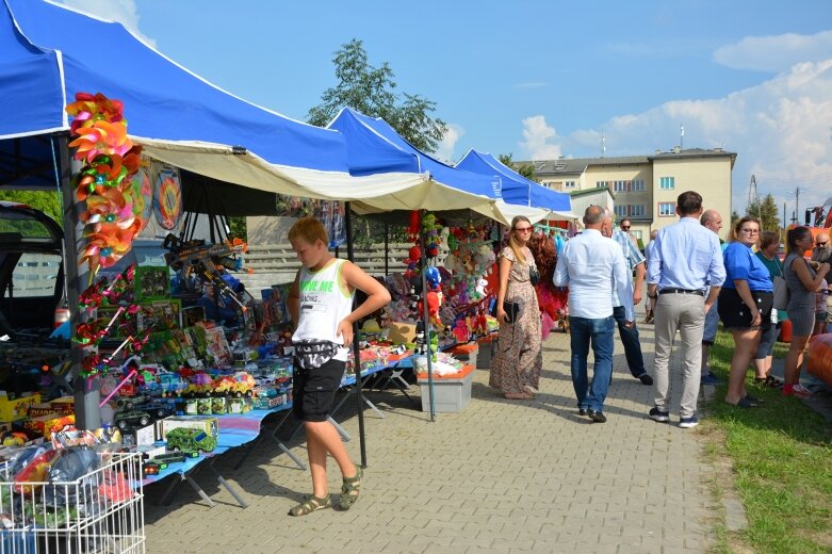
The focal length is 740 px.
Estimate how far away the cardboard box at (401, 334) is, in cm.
799.2
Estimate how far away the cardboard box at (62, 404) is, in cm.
465.2
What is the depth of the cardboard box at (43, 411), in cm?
461.3
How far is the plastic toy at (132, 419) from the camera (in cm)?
448.8
